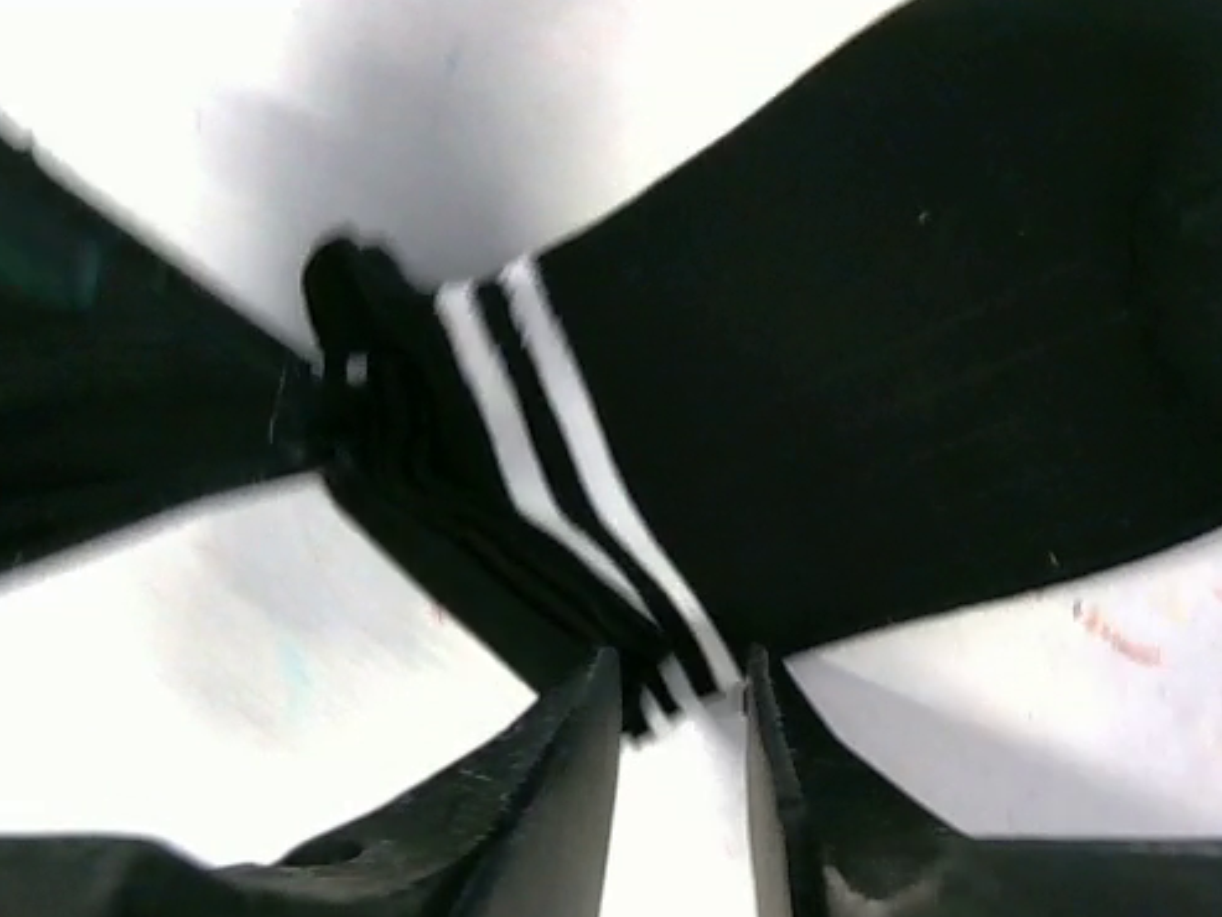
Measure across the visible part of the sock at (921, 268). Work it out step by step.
Actual span ~ 8.1 cm
Edges: (847, 46), (1030, 588)
Span in pixels = sqrt((1030 - 847)**2 + (588 - 46)**2) = 572 px
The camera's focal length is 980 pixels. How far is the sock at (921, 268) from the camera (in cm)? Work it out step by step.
Distance from the camera = focal length * actual span / span in pixels = 980 * 8.1 / 572 = 13.9 cm
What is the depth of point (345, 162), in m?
0.166
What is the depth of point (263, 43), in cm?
16.7
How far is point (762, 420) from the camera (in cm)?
14.8
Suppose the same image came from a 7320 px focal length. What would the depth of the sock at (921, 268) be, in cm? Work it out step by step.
Distance from the camera = focal length * actual span / span in pixels = 7320 * 8.1 / 572 = 103.7 cm
